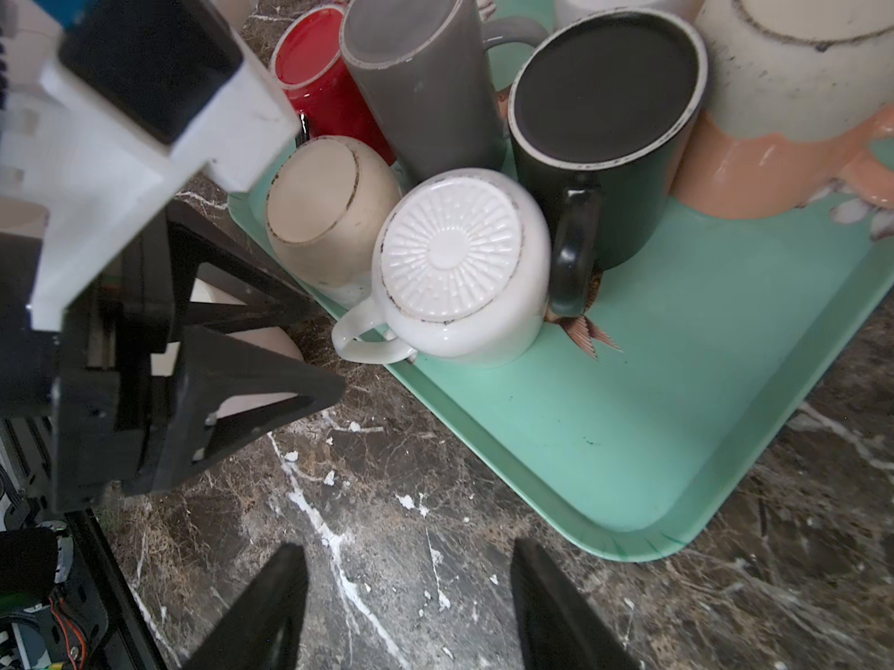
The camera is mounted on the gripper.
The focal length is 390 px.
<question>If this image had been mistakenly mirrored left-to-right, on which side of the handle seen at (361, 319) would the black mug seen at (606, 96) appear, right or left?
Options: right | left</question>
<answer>left</answer>
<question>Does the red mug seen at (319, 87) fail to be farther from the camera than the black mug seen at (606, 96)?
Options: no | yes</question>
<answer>no</answer>
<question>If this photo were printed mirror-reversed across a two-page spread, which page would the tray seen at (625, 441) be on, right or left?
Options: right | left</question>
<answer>left</answer>
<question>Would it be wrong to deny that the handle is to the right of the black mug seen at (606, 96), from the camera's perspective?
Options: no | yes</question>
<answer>no</answer>
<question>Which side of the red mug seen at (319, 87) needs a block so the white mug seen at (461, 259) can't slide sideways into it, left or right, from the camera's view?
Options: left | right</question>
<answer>right</answer>
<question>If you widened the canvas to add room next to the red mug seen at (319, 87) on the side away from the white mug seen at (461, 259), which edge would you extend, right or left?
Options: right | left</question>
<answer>left</answer>
